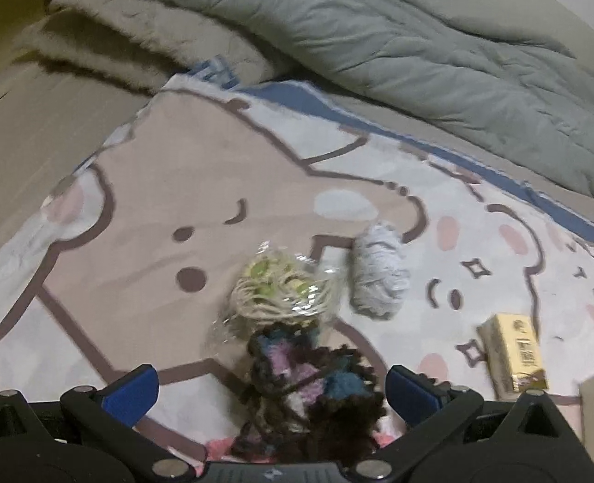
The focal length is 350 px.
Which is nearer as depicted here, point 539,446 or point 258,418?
point 539,446

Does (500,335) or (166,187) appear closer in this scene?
(500,335)

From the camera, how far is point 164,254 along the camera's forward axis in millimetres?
278

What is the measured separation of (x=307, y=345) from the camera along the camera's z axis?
0.585ft

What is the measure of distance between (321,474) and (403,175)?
37.8 centimetres

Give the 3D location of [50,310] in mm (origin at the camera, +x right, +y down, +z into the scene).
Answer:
(-192, 48, 215)

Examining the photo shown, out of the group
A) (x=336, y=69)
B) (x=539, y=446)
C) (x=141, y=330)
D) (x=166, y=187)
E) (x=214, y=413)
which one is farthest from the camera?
(x=336, y=69)

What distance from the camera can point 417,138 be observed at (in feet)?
1.628

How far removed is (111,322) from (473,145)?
1.986 feet

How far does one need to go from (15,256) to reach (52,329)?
0.082m

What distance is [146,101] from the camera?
0.458 metres

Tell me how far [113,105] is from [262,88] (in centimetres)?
22.3

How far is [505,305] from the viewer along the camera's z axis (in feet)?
0.995

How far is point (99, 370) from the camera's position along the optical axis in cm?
19.9

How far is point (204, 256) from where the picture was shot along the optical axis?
0.285 meters

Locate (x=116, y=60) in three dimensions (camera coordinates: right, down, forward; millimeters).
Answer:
(-286, -310, 455)

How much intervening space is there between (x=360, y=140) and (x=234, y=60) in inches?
9.60

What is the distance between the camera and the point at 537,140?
21.01 inches

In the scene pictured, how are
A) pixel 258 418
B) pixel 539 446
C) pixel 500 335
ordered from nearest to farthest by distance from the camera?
pixel 539 446, pixel 258 418, pixel 500 335

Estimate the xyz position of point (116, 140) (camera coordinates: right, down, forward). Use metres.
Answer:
(-0.201, -0.122, 0.343)

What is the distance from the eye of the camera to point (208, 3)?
1.416 ft

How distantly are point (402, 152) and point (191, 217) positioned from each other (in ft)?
0.878

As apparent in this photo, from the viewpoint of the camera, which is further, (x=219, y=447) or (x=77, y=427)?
(x=219, y=447)
